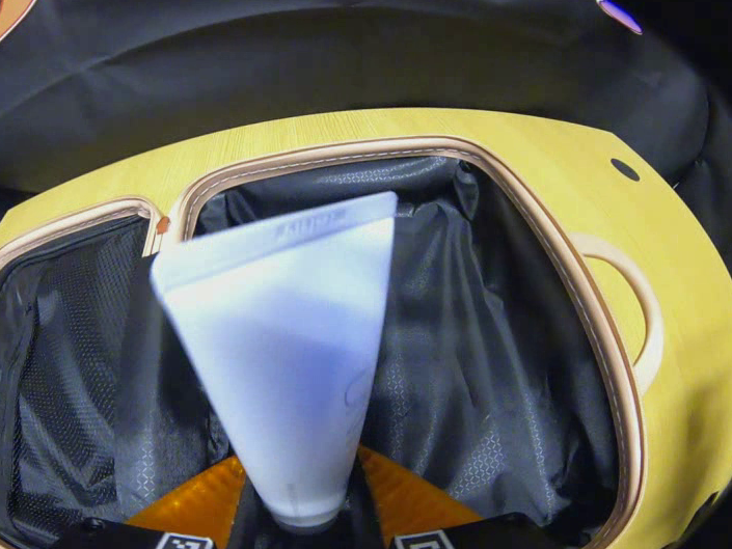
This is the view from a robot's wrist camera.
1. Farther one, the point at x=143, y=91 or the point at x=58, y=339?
point at x=143, y=91
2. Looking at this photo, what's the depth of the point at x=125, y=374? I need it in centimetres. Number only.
11.5
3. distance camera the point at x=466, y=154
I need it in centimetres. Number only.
21.2
